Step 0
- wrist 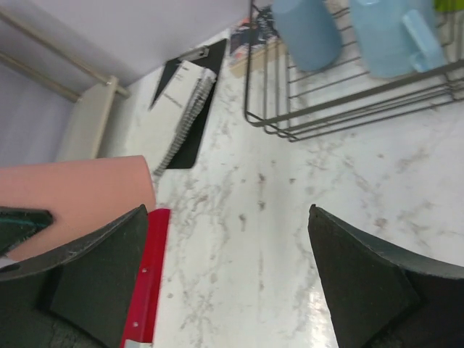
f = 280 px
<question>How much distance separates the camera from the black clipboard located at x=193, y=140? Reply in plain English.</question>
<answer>The range from the camera to the black clipboard located at x=193, y=140 is 56.6 centimetres.</answer>
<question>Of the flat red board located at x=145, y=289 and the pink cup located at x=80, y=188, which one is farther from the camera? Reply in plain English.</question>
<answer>Of the pink cup located at x=80, y=188 and the flat red board located at x=145, y=289, the one farther from the camera is the flat red board.</answer>
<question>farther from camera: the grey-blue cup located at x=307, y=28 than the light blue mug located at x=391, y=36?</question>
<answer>Yes</answer>
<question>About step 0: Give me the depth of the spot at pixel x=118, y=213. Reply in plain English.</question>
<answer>Relative to the camera, the spot at pixel x=118, y=213 sits at a depth of 26.7 centimetres.</answer>
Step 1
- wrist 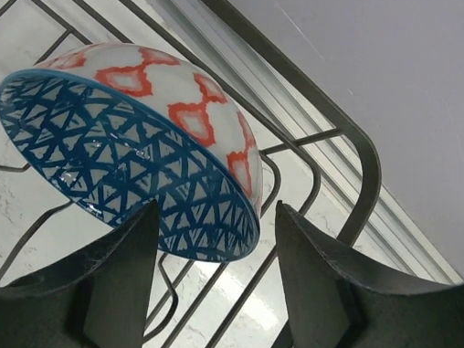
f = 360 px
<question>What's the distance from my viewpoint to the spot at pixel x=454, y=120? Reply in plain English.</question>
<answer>From the viewpoint of this photo, the spot at pixel x=454, y=120 is 22.2 centimetres away.</answer>
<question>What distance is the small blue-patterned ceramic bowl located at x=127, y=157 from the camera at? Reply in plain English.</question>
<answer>From the lens, the small blue-patterned ceramic bowl located at x=127, y=157 is about 18.7 centimetres away.</answer>
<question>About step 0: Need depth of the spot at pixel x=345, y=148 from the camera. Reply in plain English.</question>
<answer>From the lens, the spot at pixel x=345, y=148 is about 37.7 centimetres away.</answer>
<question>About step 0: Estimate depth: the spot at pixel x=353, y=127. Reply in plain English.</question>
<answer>The distance from the camera to the spot at pixel x=353, y=127 is 38.0 centimetres.</answer>
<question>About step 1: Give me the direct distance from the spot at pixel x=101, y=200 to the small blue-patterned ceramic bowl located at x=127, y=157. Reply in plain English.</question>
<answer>Straight-line distance, the spot at pixel x=101, y=200 to the small blue-patterned ceramic bowl located at x=127, y=157: 2.8 centimetres.</answer>
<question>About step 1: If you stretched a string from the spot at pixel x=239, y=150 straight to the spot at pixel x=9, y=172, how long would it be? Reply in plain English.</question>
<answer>Measured point to point, the spot at pixel x=239, y=150 and the spot at pixel x=9, y=172 are 15.4 centimetres apart.</answer>
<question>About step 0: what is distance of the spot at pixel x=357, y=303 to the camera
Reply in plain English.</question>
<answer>Seen from the camera, the spot at pixel x=357, y=303 lies at a depth of 9.3 centimetres.</answer>
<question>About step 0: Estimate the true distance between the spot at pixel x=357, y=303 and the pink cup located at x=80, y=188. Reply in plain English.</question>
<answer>The estimated distance from the pink cup located at x=80, y=188 to the spot at pixel x=357, y=303 is 23.8 centimetres.</answer>
